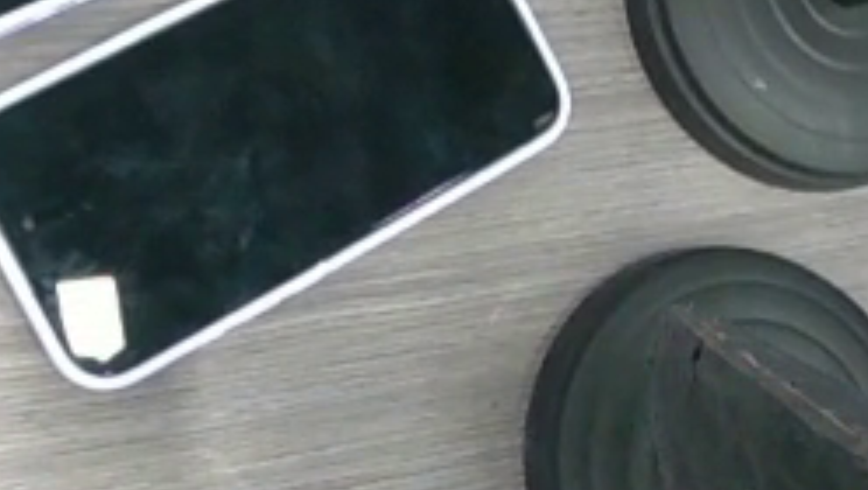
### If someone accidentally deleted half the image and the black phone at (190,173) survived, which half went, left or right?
right

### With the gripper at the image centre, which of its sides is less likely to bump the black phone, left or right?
right

